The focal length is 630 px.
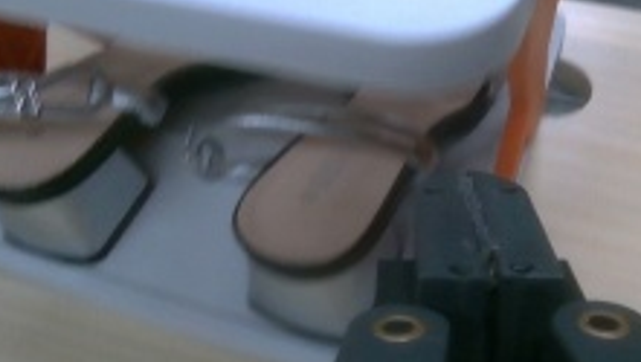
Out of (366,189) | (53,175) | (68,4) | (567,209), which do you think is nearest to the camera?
(68,4)

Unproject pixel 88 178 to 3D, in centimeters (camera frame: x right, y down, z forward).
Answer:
(-9.3, -0.1, 27.2)

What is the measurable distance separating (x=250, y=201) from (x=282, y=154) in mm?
26

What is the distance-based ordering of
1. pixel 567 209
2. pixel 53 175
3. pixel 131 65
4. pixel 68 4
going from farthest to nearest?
pixel 131 65 → pixel 567 209 → pixel 53 175 → pixel 68 4

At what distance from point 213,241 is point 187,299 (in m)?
0.030

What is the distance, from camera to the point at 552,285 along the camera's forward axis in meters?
0.074

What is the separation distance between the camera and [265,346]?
0.253 m

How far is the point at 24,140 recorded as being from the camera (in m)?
0.272

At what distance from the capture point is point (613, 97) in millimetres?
330

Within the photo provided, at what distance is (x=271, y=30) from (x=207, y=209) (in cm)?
19.1

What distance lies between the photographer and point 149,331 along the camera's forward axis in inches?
10.95

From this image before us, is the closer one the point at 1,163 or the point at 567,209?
the point at 1,163

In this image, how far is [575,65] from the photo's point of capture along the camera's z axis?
0.348 m

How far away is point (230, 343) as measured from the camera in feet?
0.846

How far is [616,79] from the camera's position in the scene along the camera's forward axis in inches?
13.25

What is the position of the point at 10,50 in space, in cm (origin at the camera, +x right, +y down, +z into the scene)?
(-14.1, -6.0, 31.1)

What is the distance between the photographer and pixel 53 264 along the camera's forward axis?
0.292 m

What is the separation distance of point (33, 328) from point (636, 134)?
300 mm

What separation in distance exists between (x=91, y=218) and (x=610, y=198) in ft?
0.773

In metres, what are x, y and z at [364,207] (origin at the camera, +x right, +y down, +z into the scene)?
(0.016, 0.009, 0.228)

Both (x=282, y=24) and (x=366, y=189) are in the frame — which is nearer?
(x=282, y=24)

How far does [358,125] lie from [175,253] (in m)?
0.102

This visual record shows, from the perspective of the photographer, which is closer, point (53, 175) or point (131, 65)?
point (53, 175)
